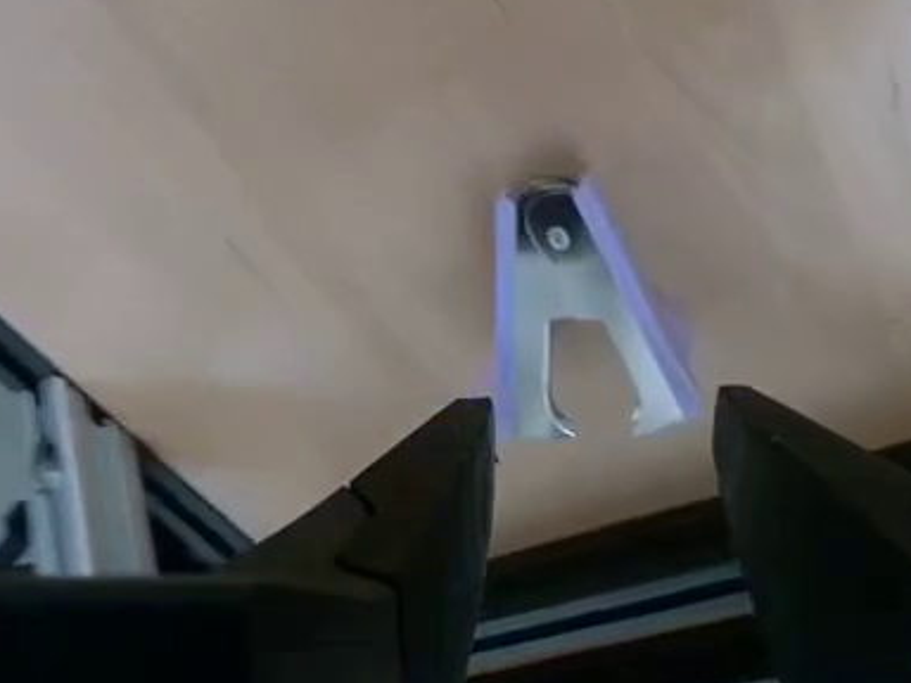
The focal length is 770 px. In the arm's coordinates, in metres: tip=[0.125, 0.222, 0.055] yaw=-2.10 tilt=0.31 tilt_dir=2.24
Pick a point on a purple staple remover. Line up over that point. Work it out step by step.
Purple staple remover: pixel (568, 281)
Where the gripper would land: (612, 207)
Gap right in the picture ≈ -0.008 m
Gap up in the picture ≈ -0.015 m
Picture right, in the arm's axes = (cos(yaw), sin(yaw)) = (cos(-2.10), sin(-2.10)) = (-0.505, -0.863)
Picture up, in the arm's axes = (-sin(yaw), cos(yaw)) = (0.863, -0.505)
Move = gap right * picture right + gap up * picture up = -0.008 * (-0.505, -0.863) + (-0.015) * (0.863, -0.505) = (-0.009, 0.014) m
Goal = tip + move = (0.125, 0.222) + (-0.009, 0.014) = (0.116, 0.236) m
Length of the move = sqrt((-0.009)^2 + 0.014^2) = 0.017 m
Lined up already (within 0.02 m)? 0.017 < 0.02, so yes
